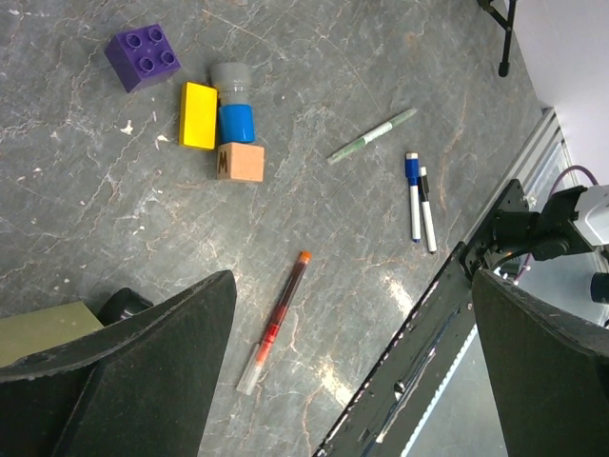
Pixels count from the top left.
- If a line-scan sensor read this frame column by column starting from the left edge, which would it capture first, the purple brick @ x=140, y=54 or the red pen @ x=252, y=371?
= the purple brick
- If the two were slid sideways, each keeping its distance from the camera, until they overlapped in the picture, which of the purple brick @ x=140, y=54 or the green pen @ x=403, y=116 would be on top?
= the purple brick
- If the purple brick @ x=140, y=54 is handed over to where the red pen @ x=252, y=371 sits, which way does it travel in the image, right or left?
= right
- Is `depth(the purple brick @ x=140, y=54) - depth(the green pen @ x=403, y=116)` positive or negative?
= negative
